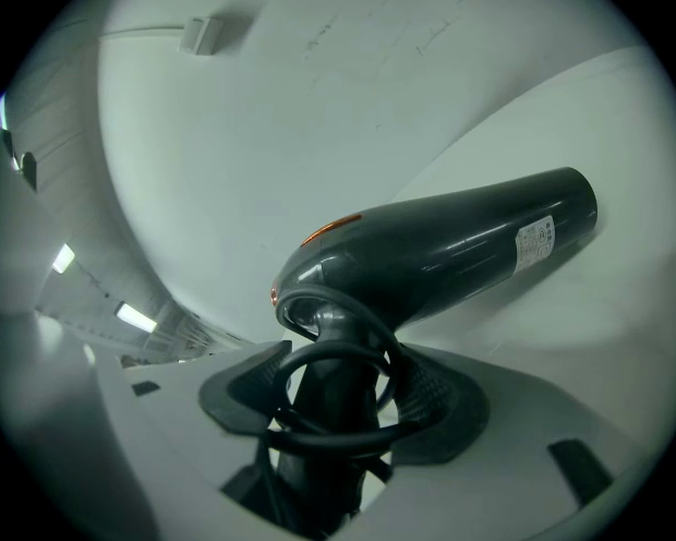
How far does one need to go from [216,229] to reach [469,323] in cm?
77.4

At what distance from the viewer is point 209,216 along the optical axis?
0.51 metres

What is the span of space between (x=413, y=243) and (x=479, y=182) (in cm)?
18.3

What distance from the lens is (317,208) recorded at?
41.1 centimetres

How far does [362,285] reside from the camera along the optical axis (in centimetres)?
9.8

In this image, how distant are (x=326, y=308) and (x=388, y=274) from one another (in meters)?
0.04

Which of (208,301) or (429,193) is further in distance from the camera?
(208,301)

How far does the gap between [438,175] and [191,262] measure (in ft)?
4.13

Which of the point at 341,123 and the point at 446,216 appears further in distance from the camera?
the point at 341,123

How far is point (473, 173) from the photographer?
17.0cm

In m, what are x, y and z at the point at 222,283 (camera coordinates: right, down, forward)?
(-0.734, 0.083, 0.934)

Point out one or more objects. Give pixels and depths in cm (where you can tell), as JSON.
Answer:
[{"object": "table", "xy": [603, 308]}, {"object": "hair dryer", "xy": [431, 259], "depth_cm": 9.1}]

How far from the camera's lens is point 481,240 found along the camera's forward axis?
0.274ft

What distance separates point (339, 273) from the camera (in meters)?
0.10

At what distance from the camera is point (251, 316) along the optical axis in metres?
1.33

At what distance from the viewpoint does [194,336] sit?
147.96 inches

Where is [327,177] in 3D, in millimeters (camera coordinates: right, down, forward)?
(-24, -211, 342)
